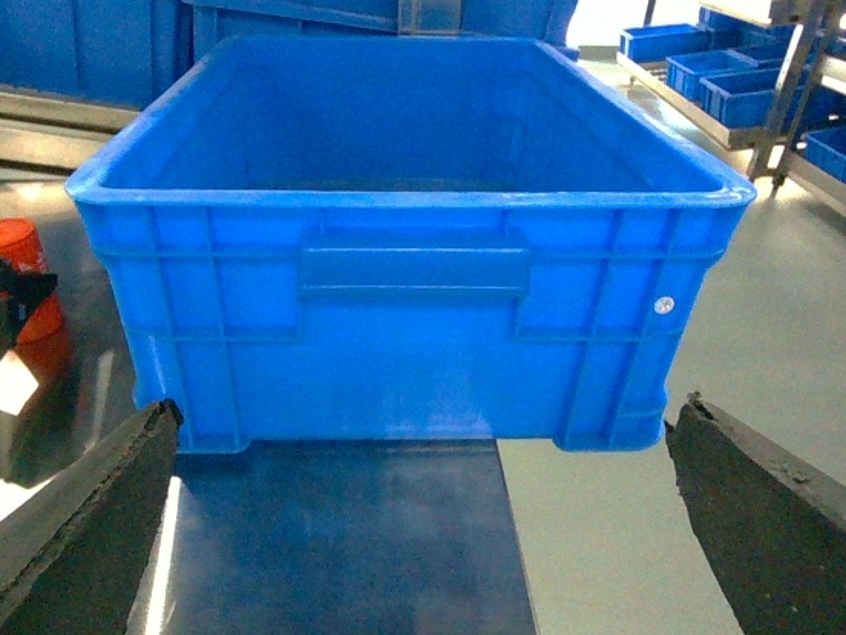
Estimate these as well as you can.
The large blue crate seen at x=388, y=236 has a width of 31 cm.
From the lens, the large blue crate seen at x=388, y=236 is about 29 cm away.
